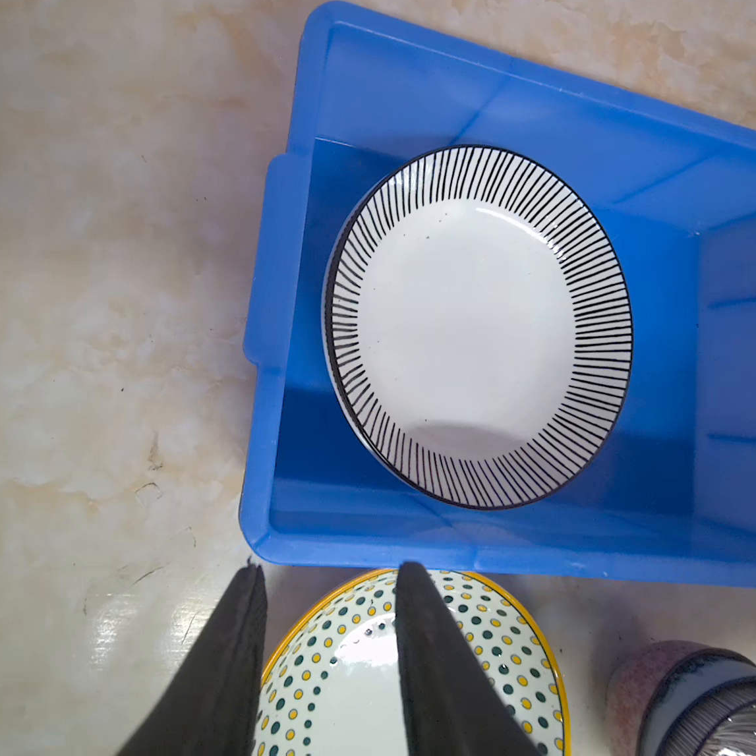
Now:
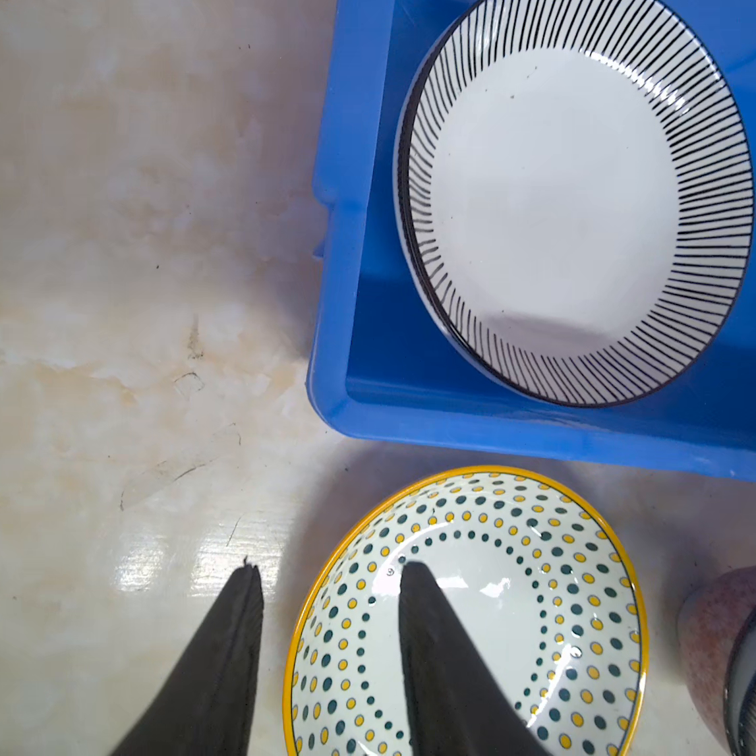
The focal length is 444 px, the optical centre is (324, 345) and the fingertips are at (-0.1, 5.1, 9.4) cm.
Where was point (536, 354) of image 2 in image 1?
[455, 458]
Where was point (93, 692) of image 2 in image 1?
out of view
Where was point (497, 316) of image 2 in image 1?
[420, 425]
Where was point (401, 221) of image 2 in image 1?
[328, 355]
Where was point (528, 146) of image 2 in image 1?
[442, 278]
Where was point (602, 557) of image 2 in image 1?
[524, 640]
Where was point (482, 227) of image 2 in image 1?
[404, 348]
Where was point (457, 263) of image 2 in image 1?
[383, 382]
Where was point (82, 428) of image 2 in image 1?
[50, 539]
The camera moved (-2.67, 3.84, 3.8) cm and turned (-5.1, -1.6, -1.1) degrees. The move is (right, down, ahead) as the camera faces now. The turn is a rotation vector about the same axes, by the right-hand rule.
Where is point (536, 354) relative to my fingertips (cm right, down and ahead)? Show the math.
In image 1: (455, 458)
Lens distortion: small
Without the rotation = (455, 458) rotated by (5.1, 1.6, 1.1) degrees = (464, 420)
Disparity in x = 464 − 536 = -72 px
Pixels from centre = 464 − 324 = 140 px
Depth = (focal length × move right − pixels from centre × move ahead) / disparity = (444 × (-2.67) − 140 × 3.8) / (-72) = (-1185.48 − 532) / (-72) = -1717.48 / (-72) = 23.9 cm
Right of the camera = (x − centre x) × depth / focal length = (536 − 324) × 23.9 / 444 = 11.4 cm
Down from the camera = (y − centre y) × depth / focal length = (354 − 345) × 23.9 / 444 = 0.5 cm
From the fingertips = (right, down, depth) − fingertips = (11.4, 0.5, 23.9) − (-0.1, 5.1, 9.4) = (11.5, -4.6, 14.5) cm
Would closing now pinch that exact spot? no
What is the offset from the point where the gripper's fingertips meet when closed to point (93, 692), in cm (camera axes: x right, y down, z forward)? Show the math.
In image 1: out of view, so can't triangulate
Depth ≈ 23.3 cm
Right of the camera ≈ -12.2 cm
Down from the camera ≈ 17.1 cm
From the fingertips = (right, down, depth) − fingertips = (-12.2, 17.1, 23.3) − (-0.1, 5.1, 9.4) = (-12.1, 12.0, 13.9) cm
Would closing now pinch that exact spot? no
